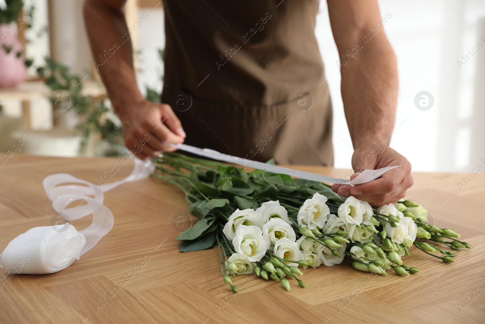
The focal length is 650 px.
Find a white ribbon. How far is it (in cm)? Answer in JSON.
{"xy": [280, 169], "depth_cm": 115.3}
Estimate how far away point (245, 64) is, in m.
1.552
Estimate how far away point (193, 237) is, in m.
1.037
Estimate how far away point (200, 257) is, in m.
1.012
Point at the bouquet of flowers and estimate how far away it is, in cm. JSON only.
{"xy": [294, 223], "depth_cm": 100.2}
